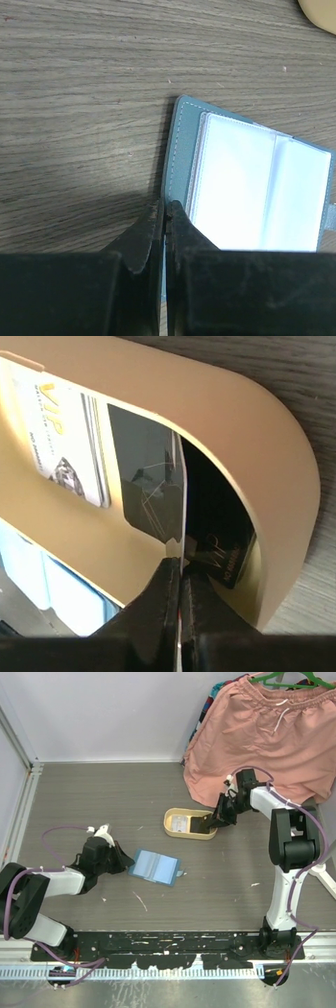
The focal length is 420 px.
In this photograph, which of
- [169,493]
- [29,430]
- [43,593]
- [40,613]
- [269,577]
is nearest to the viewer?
[269,577]

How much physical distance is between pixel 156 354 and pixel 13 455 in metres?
0.138

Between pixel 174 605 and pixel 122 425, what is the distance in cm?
10.0

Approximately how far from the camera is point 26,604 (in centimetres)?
47.0

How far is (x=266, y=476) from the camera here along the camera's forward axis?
0.352ft

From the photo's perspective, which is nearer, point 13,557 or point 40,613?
point 13,557

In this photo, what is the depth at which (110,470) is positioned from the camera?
202mm

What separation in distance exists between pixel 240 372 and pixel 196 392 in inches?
1.03

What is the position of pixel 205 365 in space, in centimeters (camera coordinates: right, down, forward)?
(1.2, -4.4, 13.4)

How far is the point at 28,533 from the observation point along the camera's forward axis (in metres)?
0.219

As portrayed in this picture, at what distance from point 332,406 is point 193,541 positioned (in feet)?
0.232

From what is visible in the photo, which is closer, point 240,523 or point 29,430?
point 240,523

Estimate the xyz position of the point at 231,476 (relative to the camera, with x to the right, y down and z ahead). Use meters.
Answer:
(0.015, -0.007, 0.099)

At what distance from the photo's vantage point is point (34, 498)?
0.238 meters

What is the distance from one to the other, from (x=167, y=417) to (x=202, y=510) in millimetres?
56

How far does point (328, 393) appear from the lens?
0.116 metres

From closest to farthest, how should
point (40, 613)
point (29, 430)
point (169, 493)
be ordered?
1. point (169, 493)
2. point (29, 430)
3. point (40, 613)

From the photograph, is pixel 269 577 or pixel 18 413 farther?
pixel 18 413

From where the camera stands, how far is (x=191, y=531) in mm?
158

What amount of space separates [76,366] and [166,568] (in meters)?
0.067

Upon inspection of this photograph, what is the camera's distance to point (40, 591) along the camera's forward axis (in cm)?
36.5

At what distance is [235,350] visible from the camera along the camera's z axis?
12.9 centimetres

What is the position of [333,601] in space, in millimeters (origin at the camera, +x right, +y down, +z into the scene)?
(64, 38, 156)
